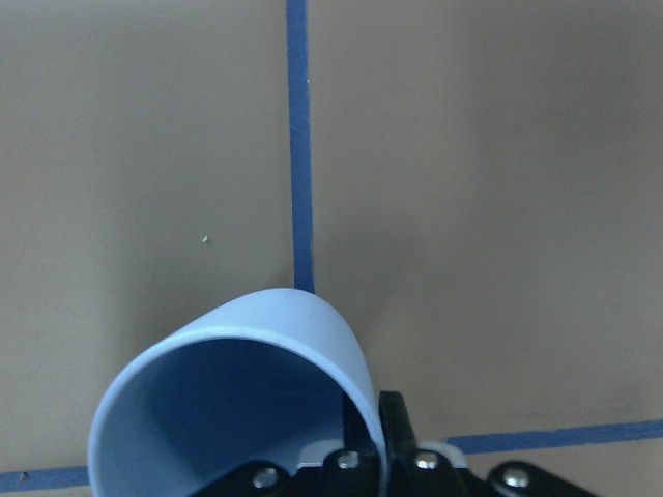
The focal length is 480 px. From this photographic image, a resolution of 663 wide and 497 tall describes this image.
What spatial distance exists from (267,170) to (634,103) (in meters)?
0.193

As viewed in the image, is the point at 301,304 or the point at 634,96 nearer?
the point at 301,304

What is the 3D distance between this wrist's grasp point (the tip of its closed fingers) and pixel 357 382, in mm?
33

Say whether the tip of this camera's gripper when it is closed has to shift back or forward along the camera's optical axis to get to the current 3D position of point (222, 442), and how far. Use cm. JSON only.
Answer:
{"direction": "forward", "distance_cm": 2.0}

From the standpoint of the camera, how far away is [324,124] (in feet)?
0.778

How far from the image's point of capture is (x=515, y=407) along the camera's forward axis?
0.826ft

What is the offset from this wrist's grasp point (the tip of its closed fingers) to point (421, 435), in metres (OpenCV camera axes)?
(0.032, 0.038, 0.088)

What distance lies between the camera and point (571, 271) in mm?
251

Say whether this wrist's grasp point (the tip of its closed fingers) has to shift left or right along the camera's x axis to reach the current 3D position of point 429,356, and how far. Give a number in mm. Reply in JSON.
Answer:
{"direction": "right", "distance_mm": 36}

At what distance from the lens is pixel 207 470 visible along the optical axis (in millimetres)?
167

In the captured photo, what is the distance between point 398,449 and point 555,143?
19.1 centimetres

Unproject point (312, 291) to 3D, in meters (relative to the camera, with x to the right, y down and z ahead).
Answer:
(-0.011, 0.021, 0.240)

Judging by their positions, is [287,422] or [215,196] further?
[215,196]

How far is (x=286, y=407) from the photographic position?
0.705ft

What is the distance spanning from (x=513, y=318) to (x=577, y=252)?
4.8 cm

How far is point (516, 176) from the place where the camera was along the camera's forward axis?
246 mm

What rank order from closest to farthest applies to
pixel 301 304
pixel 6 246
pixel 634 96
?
pixel 301 304, pixel 6 246, pixel 634 96

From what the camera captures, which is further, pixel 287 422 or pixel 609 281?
pixel 609 281

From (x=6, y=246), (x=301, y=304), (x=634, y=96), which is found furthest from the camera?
(x=634, y=96)

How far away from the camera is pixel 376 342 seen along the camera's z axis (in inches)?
9.61

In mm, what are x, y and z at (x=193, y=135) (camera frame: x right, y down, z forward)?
(-68, -56, 233)

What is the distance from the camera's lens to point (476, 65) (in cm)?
24.1

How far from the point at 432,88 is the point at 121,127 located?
0.501ft

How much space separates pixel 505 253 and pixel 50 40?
244mm

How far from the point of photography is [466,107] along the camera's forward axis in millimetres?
242

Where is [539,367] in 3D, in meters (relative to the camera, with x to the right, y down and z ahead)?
(0.107, 0.061, 0.252)

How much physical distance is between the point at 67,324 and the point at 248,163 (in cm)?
11.7
